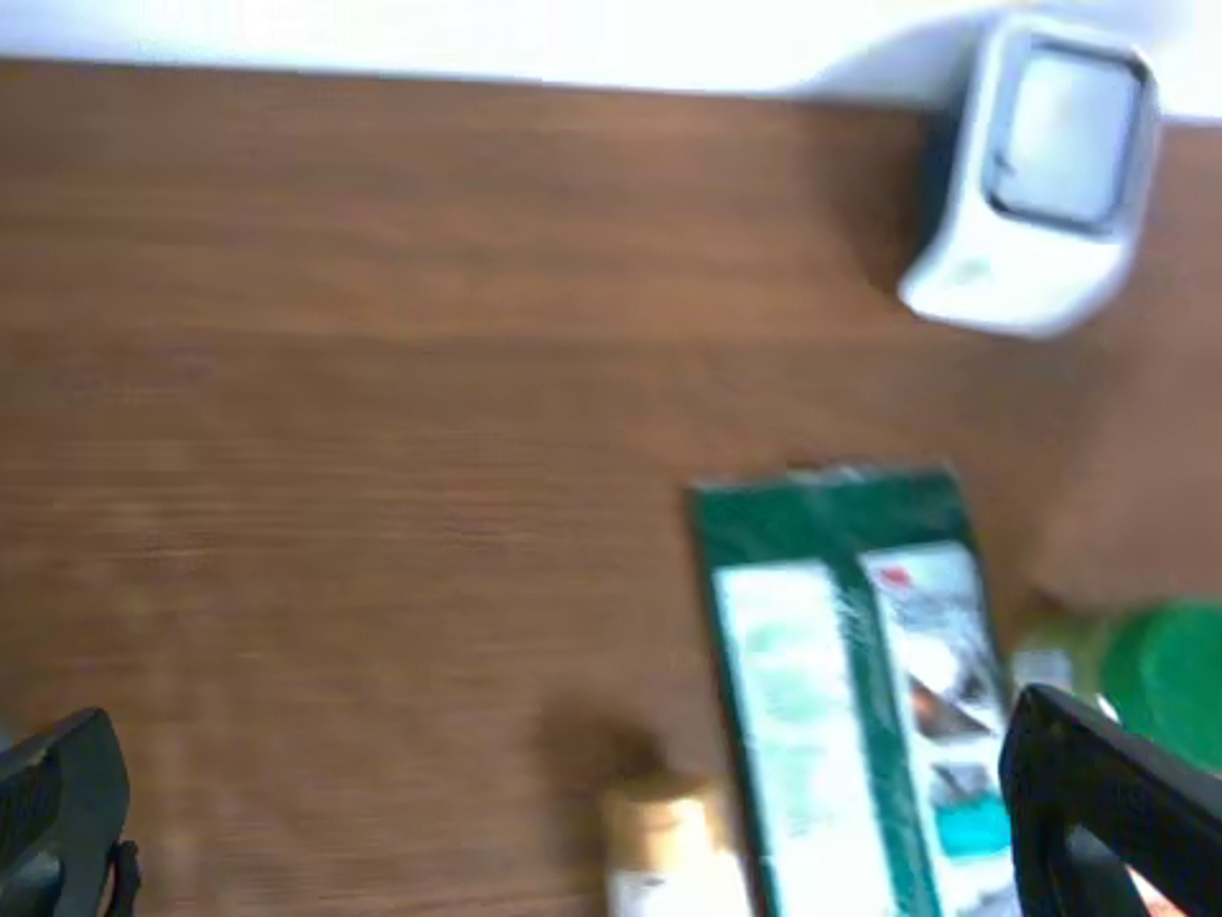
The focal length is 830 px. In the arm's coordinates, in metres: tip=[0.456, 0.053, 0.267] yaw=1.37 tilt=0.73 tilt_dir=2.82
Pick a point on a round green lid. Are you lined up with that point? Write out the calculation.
Round green lid: at (1200, 691)
Going straight down, the gripper lands at: (468, 704)
Gap right in the image ≈ 0.279 m
Gap up in the image ≈ 0.008 m
Image right, in the arm's axes = (cos(yaw), sin(yaw)) = (cos(1.37), sin(1.37)) = (0.199, 0.980)
Image up, in the arm's axes = (-sin(yaw), cos(yaw)) = (-0.980, 0.199)
Move = gap right · image right + gap up · image up = 0.279 · (0.199, 0.980) + 0.008 · (-0.980, 0.199) = (0.048, 0.275) m
Target = tip + move = (0.456, 0.053) + (0.048, 0.275) = (0.504, 0.328) m
Distance to move = √(0.048² + 0.275²) = 0.279 m
Lined up (within 0.02 m)? 0.279 ≥ 0.02, so no
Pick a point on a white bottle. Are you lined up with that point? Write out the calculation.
White bottle: at (675, 862)
Going straight down, the gripper lands at: (468, 704)
Gap right in the image ≈ 0.080 m
Gap up in the image ≈ -0.057 m
Image right, in the arm's axes = (cos(yaw), sin(yaw)) = (cos(1.37), sin(1.37)) = (0.199, 0.980)
Image up, in the arm's axes = (-sin(yaw), cos(yaw)) = (-0.980, 0.199)
Move = gap right · image right + gap up · image up = 0.080 · (0.199, 0.980) + (-0.057) · (-0.980, 0.199) = (0.072, 0.067) m
Target = tip + move = (0.456, 0.053) + (0.072, 0.067) = (0.528, 0.120) m
Distance to move = √(0.072² + 0.067²) = 0.098 m
Lined up (within 0.02 m)? 0.098 ≥ 0.02, so no
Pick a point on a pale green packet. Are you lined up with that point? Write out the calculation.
Pale green packet: at (851, 622)
Going straight down, the gripper lands at: (468, 704)
Gap right in the image ≈ 0.173 m
Gap up in the image ≈ 0.037 m
Image right, in the arm's axes = (cos(yaw), sin(yaw)) = (cos(1.37), sin(1.37)) = (0.199, 0.980)
Image up, in the arm's axes = (-sin(yaw), cos(yaw)) = (-0.980, 0.199)
Move = gap right · image right + gap up · image up = 0.173 · (0.199, 0.980) + 0.037 · (-0.980, 0.199) = (-0.002, 0.177) m
Target = tip + move = (0.456, 0.053) + (-0.002, 0.177) = (0.454, 0.230) m
Distance to move = √((-0.002)² + 0.177²) = 0.177 m
Lined up (within 0.02 m)? 0.177 ≥ 0.02, so no
